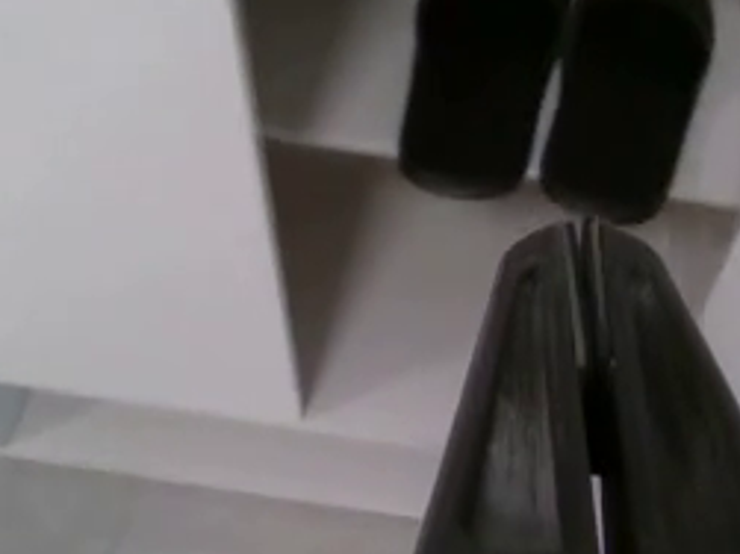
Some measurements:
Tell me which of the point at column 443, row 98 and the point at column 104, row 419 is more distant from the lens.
point at column 104, row 419
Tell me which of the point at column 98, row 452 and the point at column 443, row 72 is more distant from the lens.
point at column 98, row 452
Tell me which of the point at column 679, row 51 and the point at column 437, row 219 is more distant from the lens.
point at column 437, row 219
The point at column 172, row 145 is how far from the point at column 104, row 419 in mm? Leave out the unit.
491
